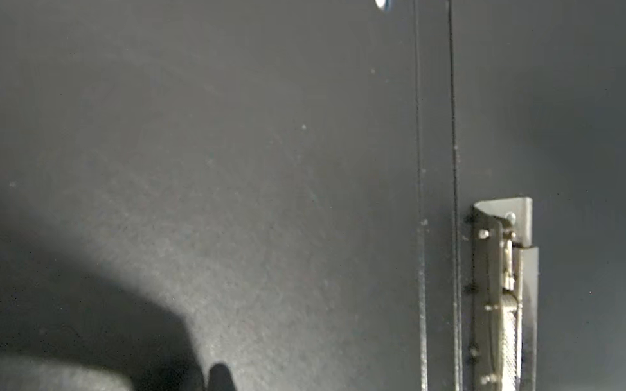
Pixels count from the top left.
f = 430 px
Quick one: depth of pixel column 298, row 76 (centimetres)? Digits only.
11.4
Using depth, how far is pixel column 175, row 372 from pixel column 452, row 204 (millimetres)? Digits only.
107
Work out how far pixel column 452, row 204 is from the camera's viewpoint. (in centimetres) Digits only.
16.3
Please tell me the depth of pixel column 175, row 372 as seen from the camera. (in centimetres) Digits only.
9.5
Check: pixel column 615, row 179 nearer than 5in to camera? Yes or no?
no
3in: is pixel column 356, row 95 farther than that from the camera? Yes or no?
yes
